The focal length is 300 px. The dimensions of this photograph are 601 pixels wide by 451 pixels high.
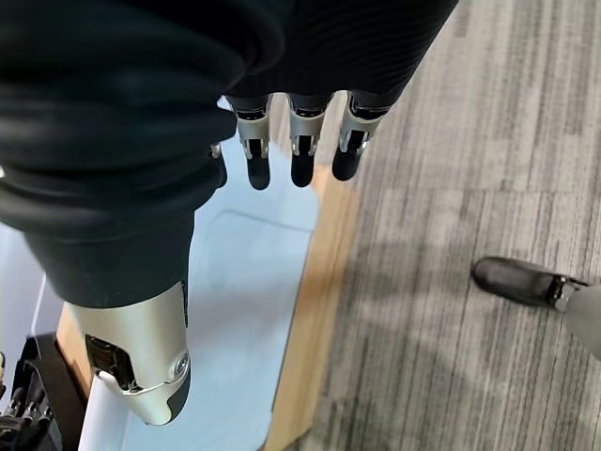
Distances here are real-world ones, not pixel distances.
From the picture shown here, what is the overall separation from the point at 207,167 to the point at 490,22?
0.79 meters

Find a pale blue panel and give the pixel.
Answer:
[254, 283]

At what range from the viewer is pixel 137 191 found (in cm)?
5.2

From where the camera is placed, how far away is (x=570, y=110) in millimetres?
512

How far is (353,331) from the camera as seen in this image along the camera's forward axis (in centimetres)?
59.5

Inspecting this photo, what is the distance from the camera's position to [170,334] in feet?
0.26

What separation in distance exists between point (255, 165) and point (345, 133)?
2.17 inches

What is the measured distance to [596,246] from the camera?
0.47 metres

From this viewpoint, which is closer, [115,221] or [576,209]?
[115,221]

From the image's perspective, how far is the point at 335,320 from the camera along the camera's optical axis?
61.5cm

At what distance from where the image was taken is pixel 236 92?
0.293 feet

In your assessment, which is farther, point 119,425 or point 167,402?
point 119,425

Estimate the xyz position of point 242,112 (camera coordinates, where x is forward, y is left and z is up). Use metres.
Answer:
(0.136, 0.020, 0.058)

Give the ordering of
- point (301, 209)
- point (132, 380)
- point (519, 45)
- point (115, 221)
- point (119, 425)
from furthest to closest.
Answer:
point (519, 45) > point (301, 209) > point (119, 425) > point (132, 380) > point (115, 221)

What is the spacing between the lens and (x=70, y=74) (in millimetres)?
39

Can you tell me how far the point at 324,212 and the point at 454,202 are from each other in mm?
264

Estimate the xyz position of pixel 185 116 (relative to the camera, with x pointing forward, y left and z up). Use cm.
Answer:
(5.1, 1.7, 2.1)

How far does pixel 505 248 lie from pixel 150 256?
2.017ft
